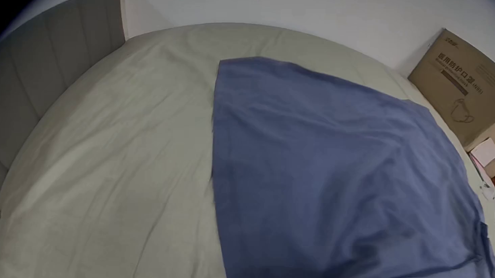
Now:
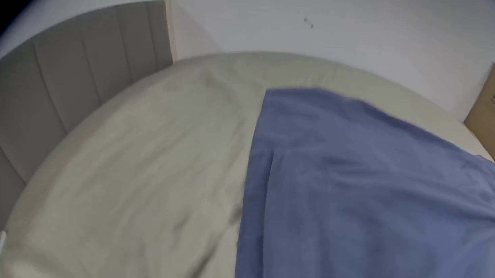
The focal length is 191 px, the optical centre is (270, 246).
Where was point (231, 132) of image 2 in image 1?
[200, 92]
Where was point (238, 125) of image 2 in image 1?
[203, 87]
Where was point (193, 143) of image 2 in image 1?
[176, 100]
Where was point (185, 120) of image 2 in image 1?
[165, 88]
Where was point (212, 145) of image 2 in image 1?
[189, 100]
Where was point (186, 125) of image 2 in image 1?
[166, 90]
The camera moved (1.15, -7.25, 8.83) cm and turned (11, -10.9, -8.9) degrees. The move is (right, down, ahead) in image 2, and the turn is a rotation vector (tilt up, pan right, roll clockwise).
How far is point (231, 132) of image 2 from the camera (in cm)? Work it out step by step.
In image 1: (200, 92)
Lens distortion: too large to triangulate
Depth by eye ≈ 14.7 cm
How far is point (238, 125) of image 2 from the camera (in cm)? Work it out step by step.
In image 1: (203, 87)
Lens distortion: too large to triangulate
Depth by eye ≈ 15.1 cm
